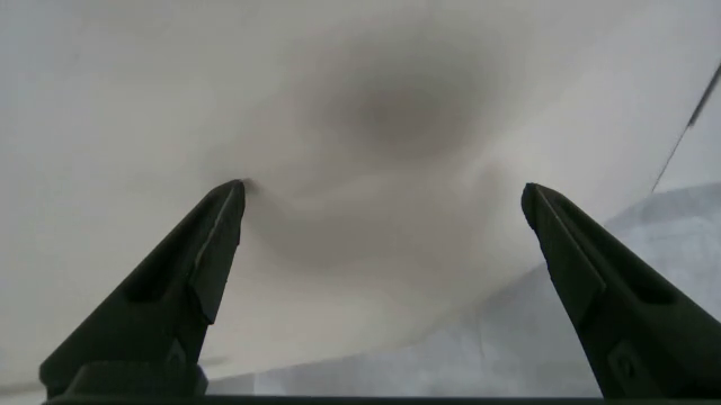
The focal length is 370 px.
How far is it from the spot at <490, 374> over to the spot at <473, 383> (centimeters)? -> Around 3.7 cm
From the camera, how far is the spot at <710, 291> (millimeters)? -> Around 530 mm
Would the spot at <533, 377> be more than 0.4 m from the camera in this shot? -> Yes
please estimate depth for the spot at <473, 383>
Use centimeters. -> Around 65.5 cm
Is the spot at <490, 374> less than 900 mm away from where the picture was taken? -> Yes
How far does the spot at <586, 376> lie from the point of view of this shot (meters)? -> Around 0.577 m
